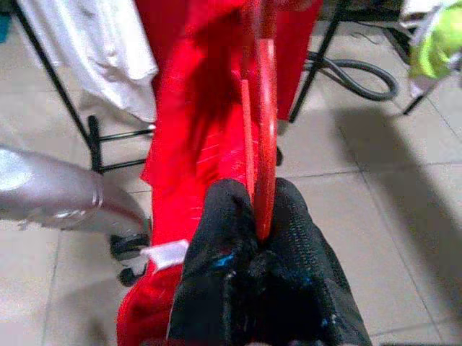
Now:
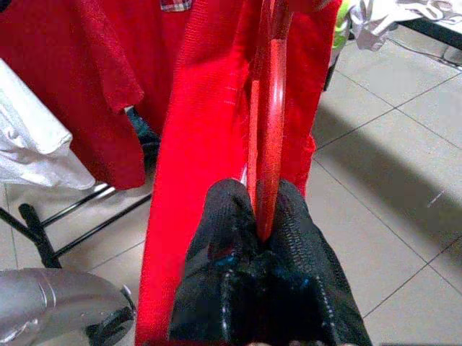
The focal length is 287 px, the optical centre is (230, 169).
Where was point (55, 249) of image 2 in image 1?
[104, 164]
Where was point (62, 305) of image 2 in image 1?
[104, 209]
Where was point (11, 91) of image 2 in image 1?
[123, 15]
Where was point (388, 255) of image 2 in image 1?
[398, 299]
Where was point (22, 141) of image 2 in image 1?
[116, 61]
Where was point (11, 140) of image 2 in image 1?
[108, 57]
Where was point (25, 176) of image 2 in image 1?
[105, 92]
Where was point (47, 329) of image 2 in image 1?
[87, 222]
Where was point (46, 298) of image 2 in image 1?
[96, 198]
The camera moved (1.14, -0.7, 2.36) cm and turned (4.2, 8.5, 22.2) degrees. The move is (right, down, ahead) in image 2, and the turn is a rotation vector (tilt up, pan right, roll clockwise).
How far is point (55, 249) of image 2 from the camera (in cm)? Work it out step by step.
Same point in image 1: (104, 164)
Lens distortion: small
With the camera's turn undone = (104, 164) rotated by (-4.2, -8.5, -22.2) degrees = (62, 246)
Shift in x = 62 - 55 = 7 px, too small to triangulate
Estimated depth ≈ 91.1 cm
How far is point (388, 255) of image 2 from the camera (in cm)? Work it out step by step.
Same point in image 1: (398, 299)
Lens distortion: small
With the camera's turn undone = (398, 299) rotated by (-4.2, -8.5, -22.2) degrees = (387, 250)
Shift in y = 250 - 255 = -5 px, too small to triangulate
Estimated depth ≈ 87.8 cm
